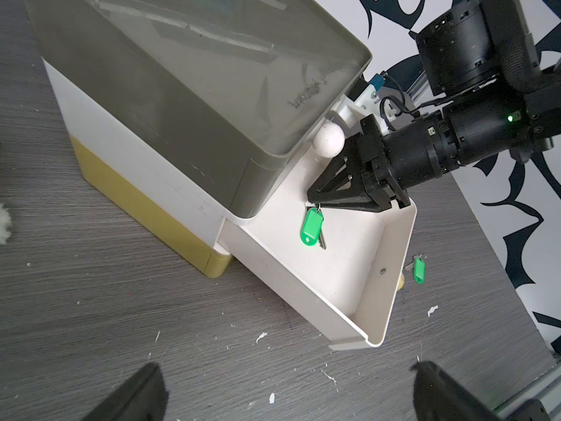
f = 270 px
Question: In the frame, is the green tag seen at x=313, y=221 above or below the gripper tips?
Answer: above

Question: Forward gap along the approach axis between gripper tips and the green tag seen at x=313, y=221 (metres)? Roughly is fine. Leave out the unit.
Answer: 0.22

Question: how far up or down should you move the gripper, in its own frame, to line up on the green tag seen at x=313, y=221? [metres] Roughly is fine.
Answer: down 0.05

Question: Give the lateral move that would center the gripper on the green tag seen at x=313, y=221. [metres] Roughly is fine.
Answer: right 0.03

